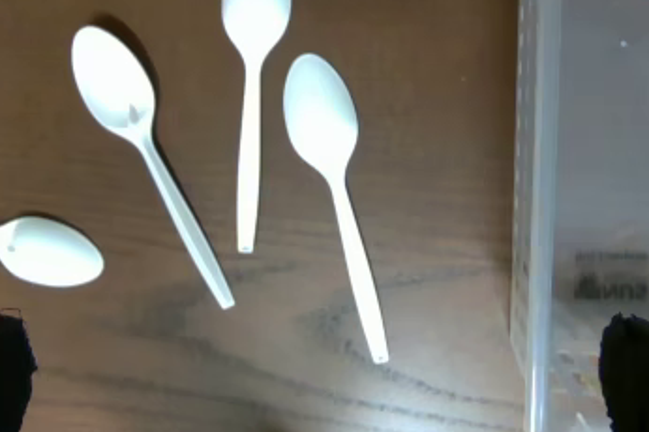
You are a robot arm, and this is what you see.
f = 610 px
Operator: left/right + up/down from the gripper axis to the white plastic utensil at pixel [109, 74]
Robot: left: 0.105 metres, down: 0.042 metres
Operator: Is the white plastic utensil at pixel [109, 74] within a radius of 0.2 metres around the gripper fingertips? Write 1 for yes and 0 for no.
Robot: 0
